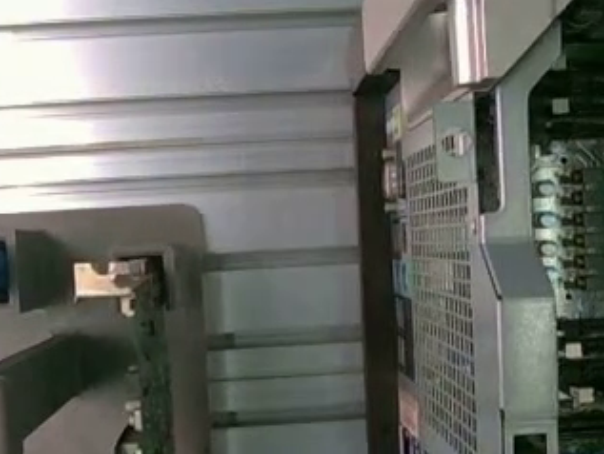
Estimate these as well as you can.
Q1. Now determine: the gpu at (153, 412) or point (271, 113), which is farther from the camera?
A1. Point (271, 113).

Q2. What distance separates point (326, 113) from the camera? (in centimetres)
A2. 38cm.

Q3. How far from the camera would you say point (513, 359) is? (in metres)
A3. 0.22m.

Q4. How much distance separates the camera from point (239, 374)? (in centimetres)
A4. 38cm.

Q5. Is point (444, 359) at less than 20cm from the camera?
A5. No.

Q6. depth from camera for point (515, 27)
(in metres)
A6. 0.22m.

